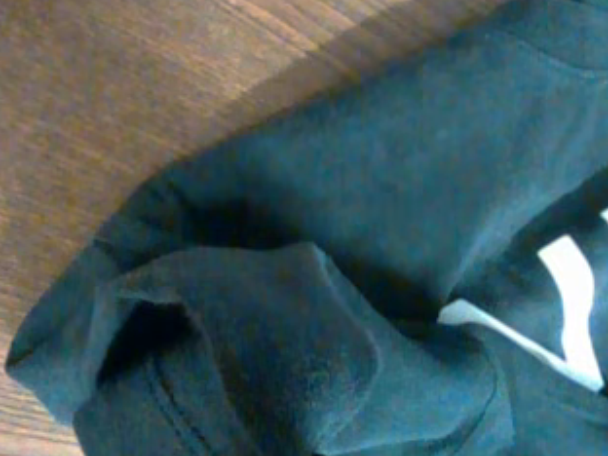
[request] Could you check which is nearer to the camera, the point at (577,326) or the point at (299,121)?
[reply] The point at (299,121)
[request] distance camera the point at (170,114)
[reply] 0.196 m
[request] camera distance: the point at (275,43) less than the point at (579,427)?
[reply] Yes
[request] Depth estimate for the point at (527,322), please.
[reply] 0.236 m
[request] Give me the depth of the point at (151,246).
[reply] 0.189 m
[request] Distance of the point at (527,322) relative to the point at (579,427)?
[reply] 0.054 m
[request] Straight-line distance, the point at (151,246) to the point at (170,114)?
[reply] 0.041 m
